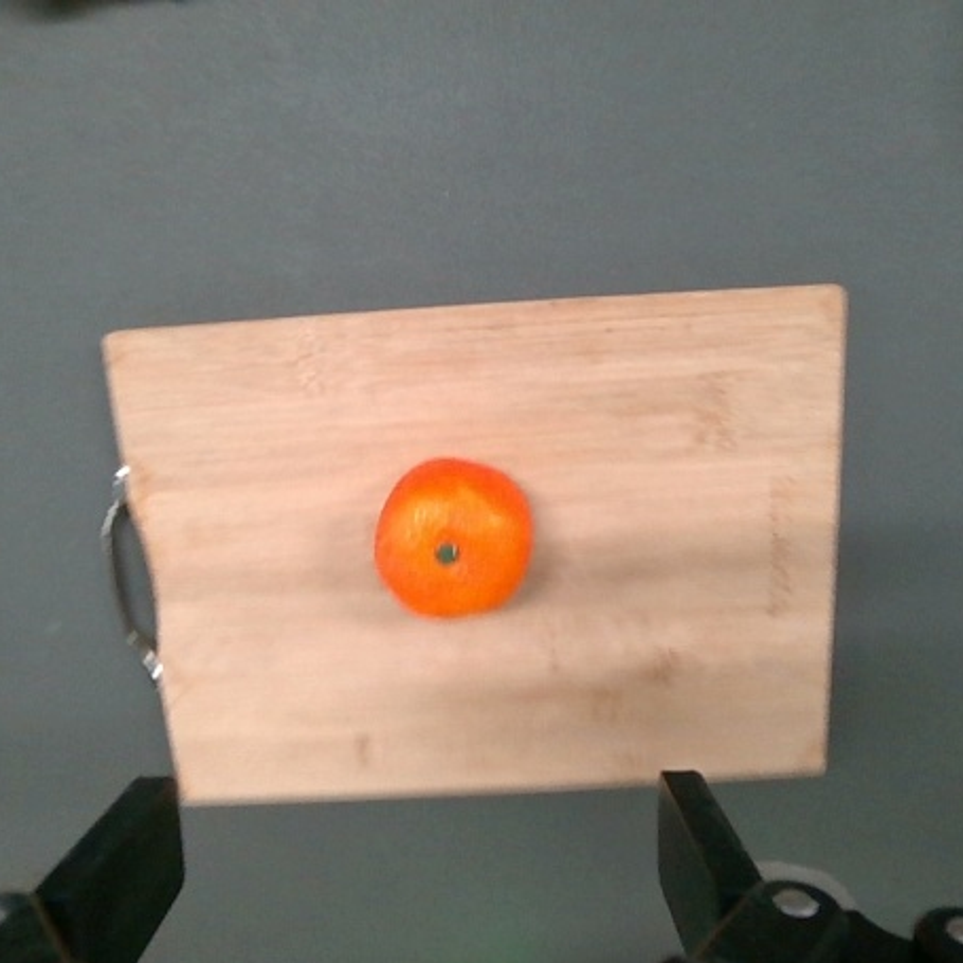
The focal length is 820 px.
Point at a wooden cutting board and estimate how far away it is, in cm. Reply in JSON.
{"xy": [663, 424], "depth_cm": 37.2}
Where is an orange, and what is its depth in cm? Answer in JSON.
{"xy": [456, 523], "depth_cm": 33.3}
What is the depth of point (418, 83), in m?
0.352
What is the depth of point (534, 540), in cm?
38.7
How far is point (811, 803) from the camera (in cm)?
43.2
